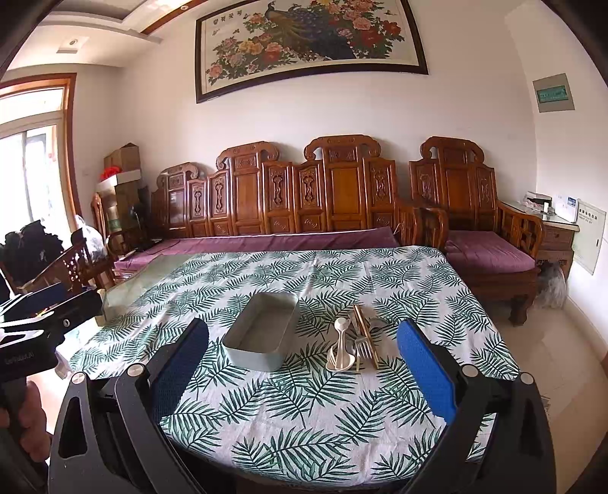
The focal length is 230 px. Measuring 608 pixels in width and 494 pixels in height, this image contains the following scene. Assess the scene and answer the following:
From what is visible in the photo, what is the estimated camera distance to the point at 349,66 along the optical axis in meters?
1.195

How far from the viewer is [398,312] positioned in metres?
0.531

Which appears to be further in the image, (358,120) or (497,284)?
(358,120)

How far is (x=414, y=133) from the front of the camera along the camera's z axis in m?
1.306

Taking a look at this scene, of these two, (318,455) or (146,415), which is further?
(318,455)

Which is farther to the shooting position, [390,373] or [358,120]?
[358,120]

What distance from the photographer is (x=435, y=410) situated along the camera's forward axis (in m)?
0.066

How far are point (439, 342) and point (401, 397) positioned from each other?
0.539ft

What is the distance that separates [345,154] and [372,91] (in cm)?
52.0

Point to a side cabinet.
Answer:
[555, 232]

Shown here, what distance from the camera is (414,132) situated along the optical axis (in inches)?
51.21

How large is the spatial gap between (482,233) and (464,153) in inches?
22.30

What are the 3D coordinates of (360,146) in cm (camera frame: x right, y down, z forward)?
(38.0, -73.1, 139.6)

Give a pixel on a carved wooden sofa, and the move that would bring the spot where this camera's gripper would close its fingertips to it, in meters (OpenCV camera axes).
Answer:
(304,201), offset (0.012, -0.406, 1.427)

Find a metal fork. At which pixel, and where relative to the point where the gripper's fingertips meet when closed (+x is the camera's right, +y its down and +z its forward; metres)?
[364,348], offset (0.121, 0.146, 0.301)

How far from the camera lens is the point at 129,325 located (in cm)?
54.7

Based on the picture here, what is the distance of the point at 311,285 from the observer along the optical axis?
2.291ft

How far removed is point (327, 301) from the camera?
2.004 feet

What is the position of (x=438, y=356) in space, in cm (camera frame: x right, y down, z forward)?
(5.6, 4.1, 7.8)

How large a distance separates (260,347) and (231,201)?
4.662 feet
